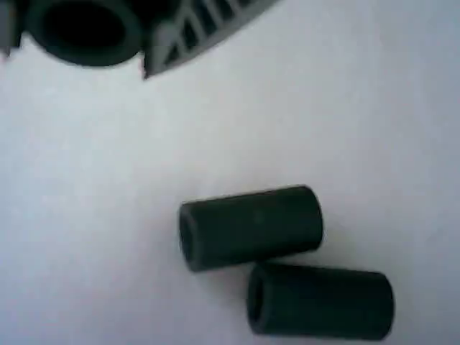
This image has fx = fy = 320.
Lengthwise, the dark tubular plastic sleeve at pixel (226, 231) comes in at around 88 mm.
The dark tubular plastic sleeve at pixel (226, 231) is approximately 39 mm in width.
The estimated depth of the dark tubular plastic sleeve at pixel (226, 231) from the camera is 185 mm.
